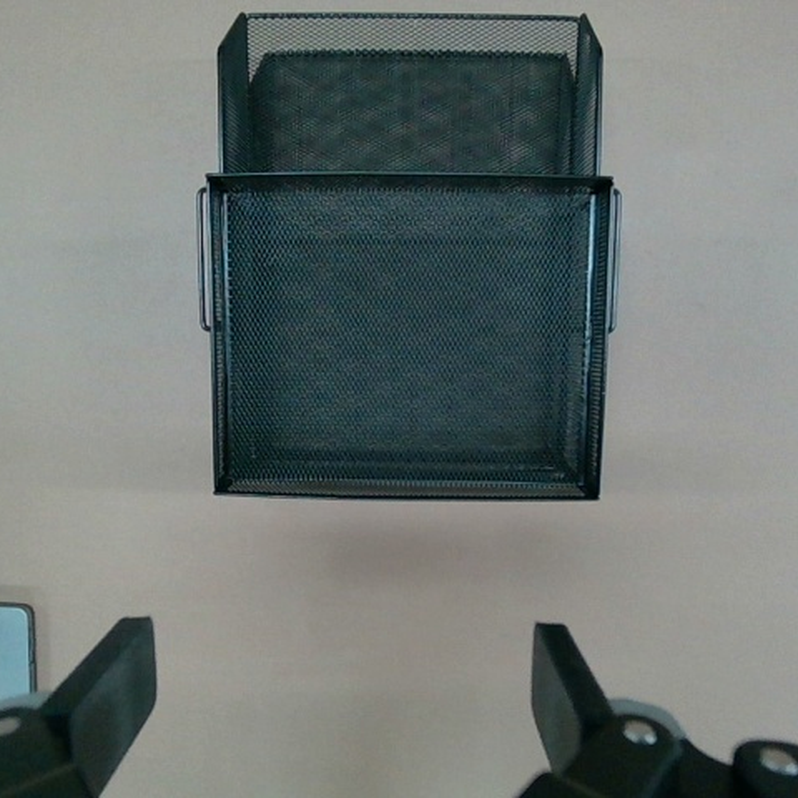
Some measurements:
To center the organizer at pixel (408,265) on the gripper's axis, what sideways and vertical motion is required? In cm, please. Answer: right by 2.8, up by 12.9
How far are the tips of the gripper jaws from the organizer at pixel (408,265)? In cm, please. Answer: 41.4
